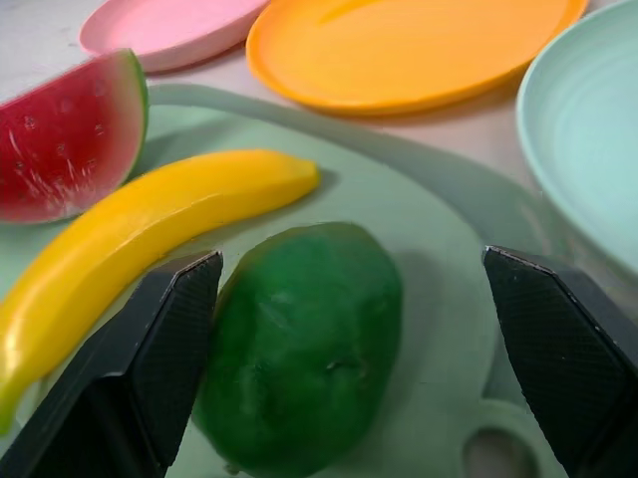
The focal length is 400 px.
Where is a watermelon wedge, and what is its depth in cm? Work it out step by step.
Pixel: (72, 134)
Endpoints: (74, 69), (74, 215)
Size in the image = 215 − 69 = 146 px
True size ≈ 7.2 cm
Depth = focal length × true size / size in the image = 400 × 7.2 / 146 = 19.7 cm
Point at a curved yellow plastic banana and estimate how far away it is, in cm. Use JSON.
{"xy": [191, 196], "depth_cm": 16.3}
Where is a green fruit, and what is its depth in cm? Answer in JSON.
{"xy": [304, 346], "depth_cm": 8.3}
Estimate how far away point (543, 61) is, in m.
0.157
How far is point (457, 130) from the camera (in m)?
0.176
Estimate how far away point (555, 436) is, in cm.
7.1
